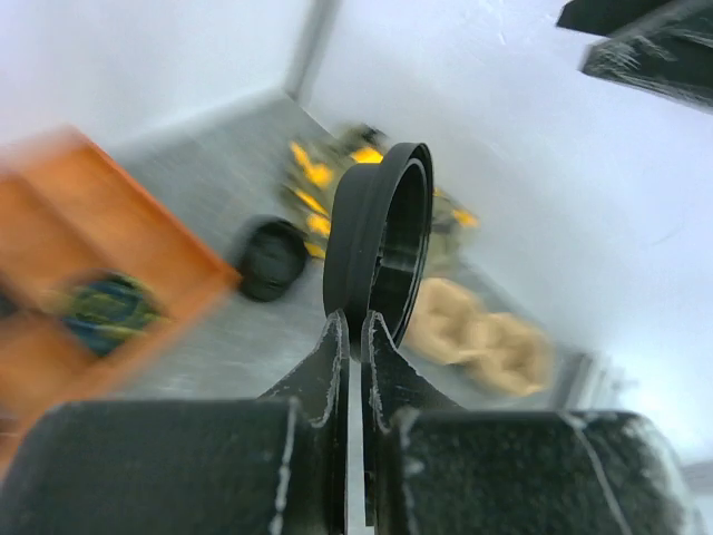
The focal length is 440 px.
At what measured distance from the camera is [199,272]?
1.791 feet

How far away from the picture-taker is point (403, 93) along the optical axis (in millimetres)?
717

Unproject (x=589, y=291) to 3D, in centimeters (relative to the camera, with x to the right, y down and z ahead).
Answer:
(37.4, 3.7, 71.6)

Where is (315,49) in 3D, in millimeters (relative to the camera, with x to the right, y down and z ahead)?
(-82, -382, 756)

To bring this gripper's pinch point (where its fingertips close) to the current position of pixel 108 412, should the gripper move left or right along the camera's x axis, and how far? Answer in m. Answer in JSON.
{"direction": "left", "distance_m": 0.018}

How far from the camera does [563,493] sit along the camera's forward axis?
30 millimetres

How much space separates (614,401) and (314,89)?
0.768 metres

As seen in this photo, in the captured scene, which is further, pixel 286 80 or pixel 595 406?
pixel 286 80

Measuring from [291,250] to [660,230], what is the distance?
50.6 centimetres

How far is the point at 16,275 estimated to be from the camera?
0.455m

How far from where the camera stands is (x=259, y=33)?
64.3cm

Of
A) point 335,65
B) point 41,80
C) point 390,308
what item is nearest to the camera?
point 390,308

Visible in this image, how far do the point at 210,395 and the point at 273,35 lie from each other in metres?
0.538

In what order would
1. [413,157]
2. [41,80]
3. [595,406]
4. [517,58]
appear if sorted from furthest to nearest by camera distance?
[595,406] → [517,58] → [41,80] → [413,157]

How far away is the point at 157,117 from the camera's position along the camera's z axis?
609 millimetres

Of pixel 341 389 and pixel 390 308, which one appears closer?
pixel 341 389

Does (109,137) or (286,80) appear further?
(286,80)

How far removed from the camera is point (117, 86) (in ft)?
1.706

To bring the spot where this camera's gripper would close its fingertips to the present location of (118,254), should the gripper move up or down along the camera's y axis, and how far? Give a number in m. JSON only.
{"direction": "up", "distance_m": 0.036}

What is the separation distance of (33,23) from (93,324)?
0.286 meters

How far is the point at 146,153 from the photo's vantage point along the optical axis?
0.612 meters

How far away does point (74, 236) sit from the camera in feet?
1.622

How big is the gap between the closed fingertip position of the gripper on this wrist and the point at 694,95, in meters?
0.191

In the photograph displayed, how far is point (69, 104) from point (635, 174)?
0.708m

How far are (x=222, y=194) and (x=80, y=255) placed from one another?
7.93 inches

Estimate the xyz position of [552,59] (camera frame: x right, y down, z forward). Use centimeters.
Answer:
(24.8, -27.5, 56.8)

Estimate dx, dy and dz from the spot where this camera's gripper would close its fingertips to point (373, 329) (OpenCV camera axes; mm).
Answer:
(5, -1, -25)
